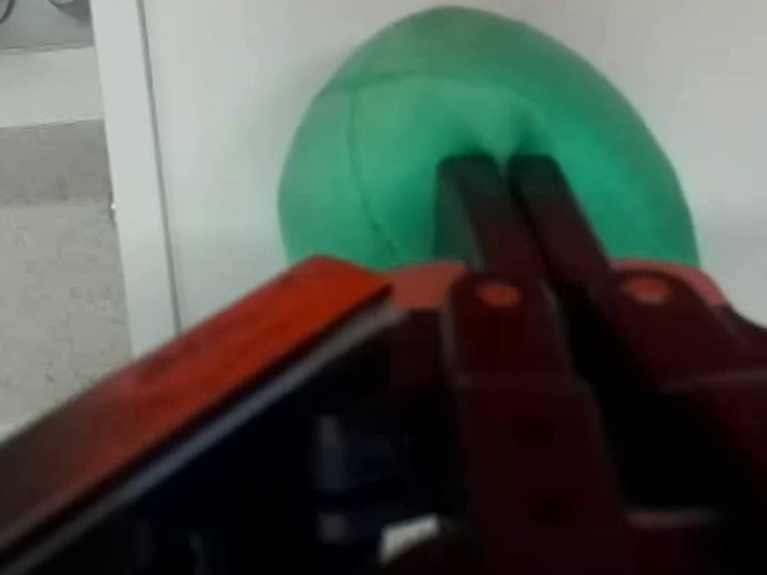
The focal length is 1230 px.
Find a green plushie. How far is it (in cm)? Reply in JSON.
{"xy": [464, 84], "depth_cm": 16.9}
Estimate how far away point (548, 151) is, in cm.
16.8
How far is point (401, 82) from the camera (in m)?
0.173
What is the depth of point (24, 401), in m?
1.097
